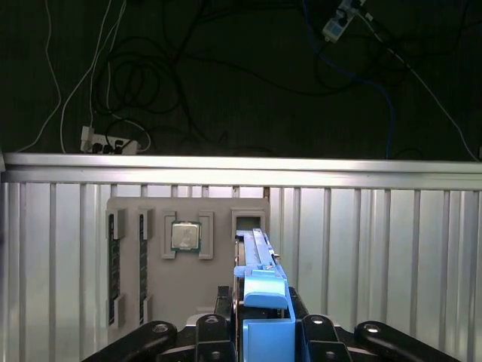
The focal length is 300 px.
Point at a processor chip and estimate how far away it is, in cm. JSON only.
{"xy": [184, 236], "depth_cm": 36.5}
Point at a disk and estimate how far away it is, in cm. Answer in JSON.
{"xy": [263, 289], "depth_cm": 12.8}
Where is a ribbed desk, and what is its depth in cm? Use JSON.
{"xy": [376, 250], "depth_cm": 38.9}
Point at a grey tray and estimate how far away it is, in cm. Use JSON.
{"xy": [189, 283], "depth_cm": 37.8}
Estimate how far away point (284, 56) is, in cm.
120.9
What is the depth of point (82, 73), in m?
1.209
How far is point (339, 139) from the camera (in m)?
1.226
